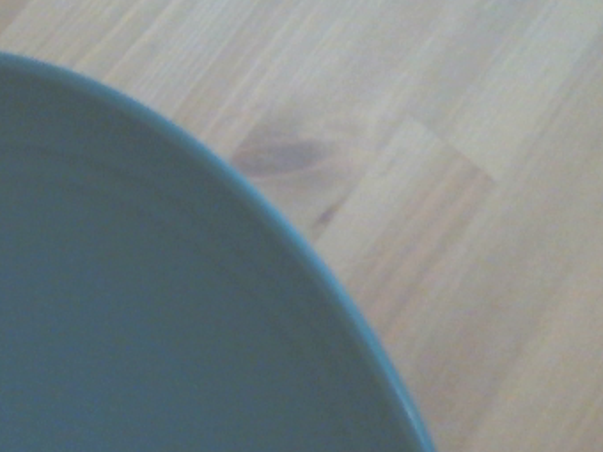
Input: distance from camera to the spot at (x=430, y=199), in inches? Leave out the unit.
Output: 16.5
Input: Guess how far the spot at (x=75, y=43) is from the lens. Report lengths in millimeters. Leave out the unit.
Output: 383
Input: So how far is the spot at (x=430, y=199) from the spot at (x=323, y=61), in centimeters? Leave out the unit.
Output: 6.8
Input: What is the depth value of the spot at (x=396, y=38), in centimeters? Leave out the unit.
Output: 42.6
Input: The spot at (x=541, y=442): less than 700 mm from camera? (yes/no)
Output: yes
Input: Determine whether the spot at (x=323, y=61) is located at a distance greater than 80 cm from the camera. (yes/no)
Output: no
